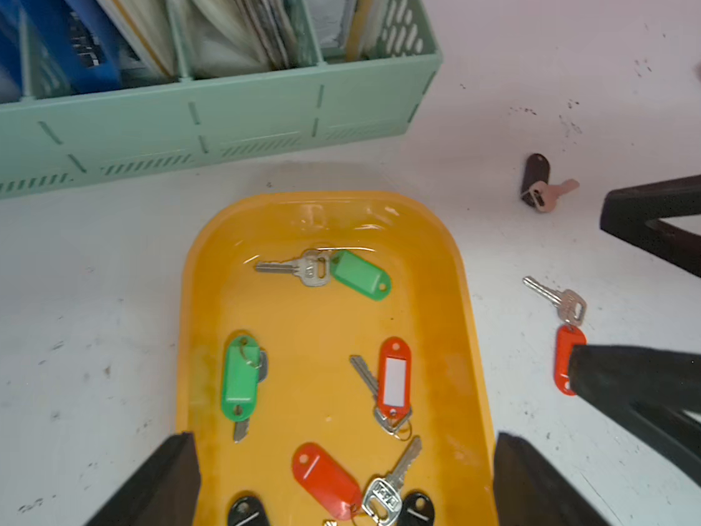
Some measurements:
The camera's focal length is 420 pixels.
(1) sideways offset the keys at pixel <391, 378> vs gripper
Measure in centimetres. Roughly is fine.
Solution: 3 right
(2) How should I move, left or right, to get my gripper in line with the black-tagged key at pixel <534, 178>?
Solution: right
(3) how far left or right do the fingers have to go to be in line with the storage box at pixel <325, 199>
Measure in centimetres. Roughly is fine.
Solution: 1 left
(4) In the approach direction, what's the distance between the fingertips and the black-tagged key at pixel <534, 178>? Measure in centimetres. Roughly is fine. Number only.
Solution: 28
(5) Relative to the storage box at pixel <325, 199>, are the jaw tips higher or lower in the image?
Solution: lower
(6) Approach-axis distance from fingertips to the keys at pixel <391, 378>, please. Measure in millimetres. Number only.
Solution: 150
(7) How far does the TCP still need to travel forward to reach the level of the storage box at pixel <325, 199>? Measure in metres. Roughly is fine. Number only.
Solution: 0.18
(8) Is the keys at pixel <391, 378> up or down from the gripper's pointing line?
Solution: down
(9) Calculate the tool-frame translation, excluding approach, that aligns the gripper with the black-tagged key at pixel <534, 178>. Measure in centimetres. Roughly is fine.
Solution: 17 right, 4 down
